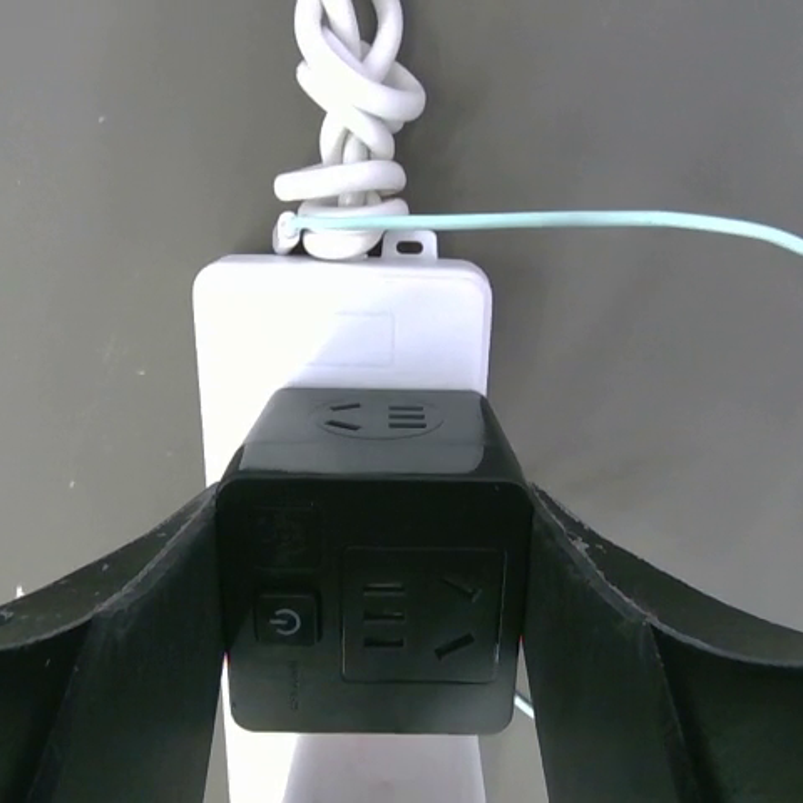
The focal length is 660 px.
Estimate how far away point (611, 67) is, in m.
0.176
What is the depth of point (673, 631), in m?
0.071
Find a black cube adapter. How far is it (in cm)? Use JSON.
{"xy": [373, 509], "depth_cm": 12.1}
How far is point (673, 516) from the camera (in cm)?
21.8
